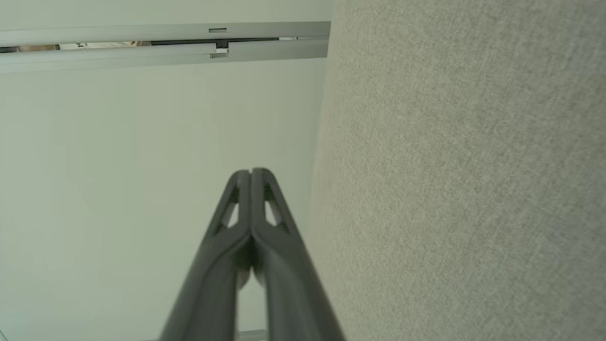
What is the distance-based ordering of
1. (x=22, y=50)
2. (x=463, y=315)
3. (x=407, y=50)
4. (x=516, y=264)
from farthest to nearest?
(x=22, y=50)
(x=407, y=50)
(x=463, y=315)
(x=516, y=264)

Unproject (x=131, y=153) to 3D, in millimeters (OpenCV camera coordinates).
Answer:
(-391, -38, 778)

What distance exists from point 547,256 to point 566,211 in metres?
0.022

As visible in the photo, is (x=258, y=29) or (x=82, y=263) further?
(x=82, y=263)

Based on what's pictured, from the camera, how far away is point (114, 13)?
626 mm

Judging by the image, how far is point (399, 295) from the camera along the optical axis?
0.281 metres

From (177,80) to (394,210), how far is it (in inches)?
22.87

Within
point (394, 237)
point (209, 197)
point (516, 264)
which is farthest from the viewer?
point (209, 197)

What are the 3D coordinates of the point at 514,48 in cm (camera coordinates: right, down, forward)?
(9.2, -5.4, 17.2)

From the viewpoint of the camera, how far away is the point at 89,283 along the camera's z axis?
97.9 cm

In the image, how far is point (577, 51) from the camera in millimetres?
146

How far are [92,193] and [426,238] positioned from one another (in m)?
0.814

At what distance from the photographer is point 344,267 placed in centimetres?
38.6

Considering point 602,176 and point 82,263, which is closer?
point 602,176

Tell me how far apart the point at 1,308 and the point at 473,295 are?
1291mm

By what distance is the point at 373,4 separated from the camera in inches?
11.84

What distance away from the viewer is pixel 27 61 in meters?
0.613

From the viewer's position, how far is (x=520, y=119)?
172 millimetres

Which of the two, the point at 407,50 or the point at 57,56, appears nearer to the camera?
the point at 407,50

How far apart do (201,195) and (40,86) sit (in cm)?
43.4

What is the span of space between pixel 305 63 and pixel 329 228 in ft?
1.436

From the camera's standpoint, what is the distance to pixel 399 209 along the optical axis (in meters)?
0.274

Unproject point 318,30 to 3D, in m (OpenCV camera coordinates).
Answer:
(0.031, -0.286, 0.740)
